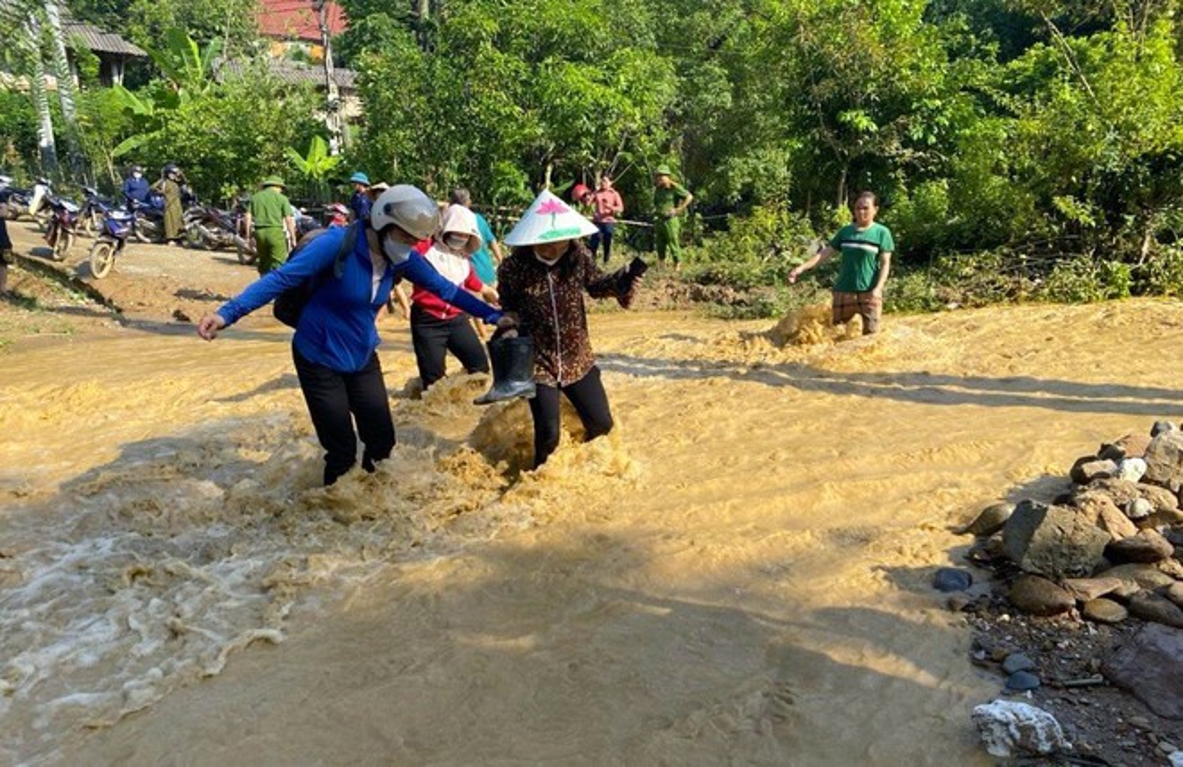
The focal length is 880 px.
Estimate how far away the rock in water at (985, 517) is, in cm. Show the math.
Edge pixels: (961, 532), (1015, 504)
Actual size ≈ 29.0 cm
Apparent size = √((1015 - 961)² + (532 - 504)²) = 61 px
Depth = focal length · actual size / apparent size = 880 · 29.0 / 61 = 418.4 cm
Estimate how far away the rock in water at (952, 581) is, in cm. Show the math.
Edge pixels: (932, 580), (972, 580)
Actual size ≈ 17.8 cm
Apparent size = 972 - 932 = 40 px
Depth = focal length · actual size / apparent size = 880 · 17.8 / 40 = 391.6 cm
